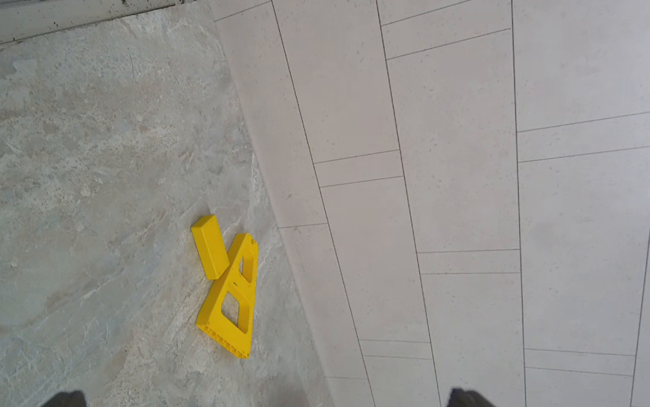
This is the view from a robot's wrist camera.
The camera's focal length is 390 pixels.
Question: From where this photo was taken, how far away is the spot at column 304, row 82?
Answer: 513 mm.

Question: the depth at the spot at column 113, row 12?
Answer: 324 mm.

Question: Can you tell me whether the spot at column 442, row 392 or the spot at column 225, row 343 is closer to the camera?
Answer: The spot at column 225, row 343.

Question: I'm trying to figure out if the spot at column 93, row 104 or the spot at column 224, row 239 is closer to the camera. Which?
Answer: The spot at column 93, row 104.

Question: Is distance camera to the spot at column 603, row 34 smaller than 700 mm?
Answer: Yes.

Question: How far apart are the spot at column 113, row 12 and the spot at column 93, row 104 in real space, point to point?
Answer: 103 mm.

